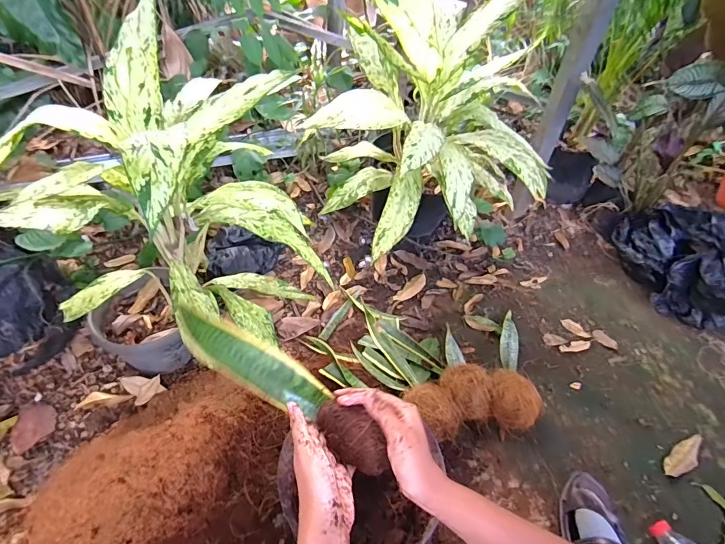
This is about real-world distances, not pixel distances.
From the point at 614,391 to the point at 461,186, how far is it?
0.585 meters

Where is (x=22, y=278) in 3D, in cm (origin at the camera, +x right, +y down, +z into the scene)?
(-79.4, 1.4, 88.7)

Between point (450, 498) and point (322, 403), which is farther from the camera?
point (322, 403)

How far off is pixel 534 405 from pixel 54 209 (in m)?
0.912

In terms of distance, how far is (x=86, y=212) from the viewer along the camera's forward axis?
21.70 inches

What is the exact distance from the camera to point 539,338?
3.551ft

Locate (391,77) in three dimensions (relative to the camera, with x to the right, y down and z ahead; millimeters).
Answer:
(70, -490, 1032)

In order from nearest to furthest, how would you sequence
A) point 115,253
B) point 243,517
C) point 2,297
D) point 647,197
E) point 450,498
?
1. point 450,498
2. point 243,517
3. point 2,297
4. point 115,253
5. point 647,197

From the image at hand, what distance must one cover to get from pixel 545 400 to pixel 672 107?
2.946 ft

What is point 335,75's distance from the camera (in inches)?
69.23

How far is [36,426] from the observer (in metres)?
0.832

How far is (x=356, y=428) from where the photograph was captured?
0.447 m

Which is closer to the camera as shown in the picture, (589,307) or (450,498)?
(450,498)

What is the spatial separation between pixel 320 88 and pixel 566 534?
174.0cm

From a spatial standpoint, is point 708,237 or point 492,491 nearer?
point 492,491

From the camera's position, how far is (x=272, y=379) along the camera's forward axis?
0.480 metres

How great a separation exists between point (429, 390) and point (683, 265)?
83.1cm

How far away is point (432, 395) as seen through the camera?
854 millimetres

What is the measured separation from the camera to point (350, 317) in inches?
44.29

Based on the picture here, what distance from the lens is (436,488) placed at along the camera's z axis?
0.407 meters

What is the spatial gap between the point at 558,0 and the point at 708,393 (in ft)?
5.855

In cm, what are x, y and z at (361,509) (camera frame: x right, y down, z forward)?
(-0.4, 41.7, 71.5)

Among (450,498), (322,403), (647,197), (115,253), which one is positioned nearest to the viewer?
(450,498)
